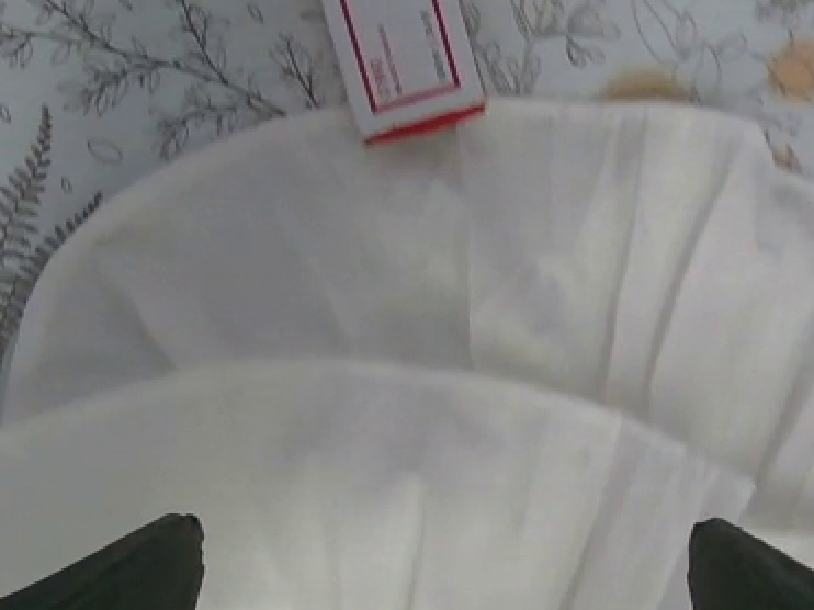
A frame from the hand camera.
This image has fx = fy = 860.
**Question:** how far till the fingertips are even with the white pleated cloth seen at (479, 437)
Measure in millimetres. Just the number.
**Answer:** 72

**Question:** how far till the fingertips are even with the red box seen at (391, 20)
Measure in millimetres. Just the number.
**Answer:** 160

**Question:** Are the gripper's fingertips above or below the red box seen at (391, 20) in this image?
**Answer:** Below.

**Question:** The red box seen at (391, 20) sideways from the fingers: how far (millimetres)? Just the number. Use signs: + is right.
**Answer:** -15

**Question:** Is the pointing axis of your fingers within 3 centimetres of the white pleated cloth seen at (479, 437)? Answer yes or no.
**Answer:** No.

